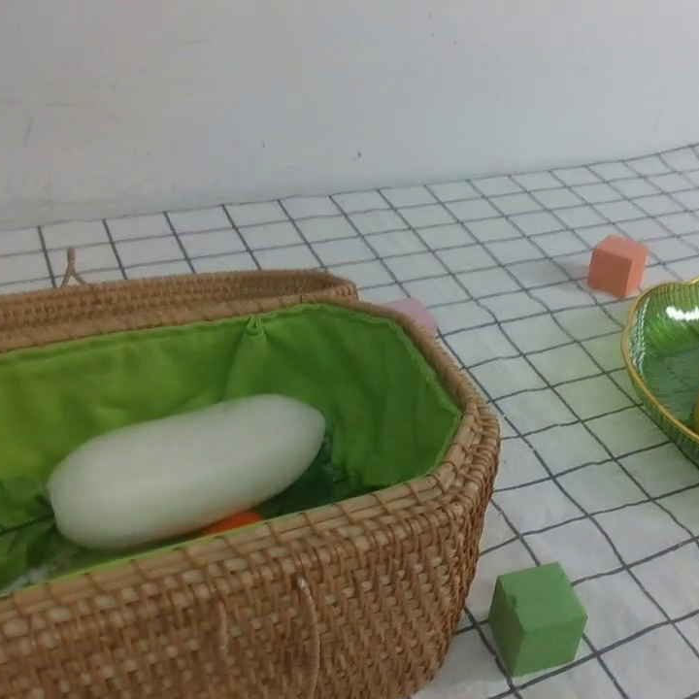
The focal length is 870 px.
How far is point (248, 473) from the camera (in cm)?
42.4
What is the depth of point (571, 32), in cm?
90.3
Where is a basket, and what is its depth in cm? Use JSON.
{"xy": [302, 608], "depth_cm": 32.8}
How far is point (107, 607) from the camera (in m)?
0.290
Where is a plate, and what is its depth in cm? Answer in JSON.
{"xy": [686, 314], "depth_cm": 70.5}
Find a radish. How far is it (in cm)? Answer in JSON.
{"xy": [189, 467], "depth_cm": 41.2}
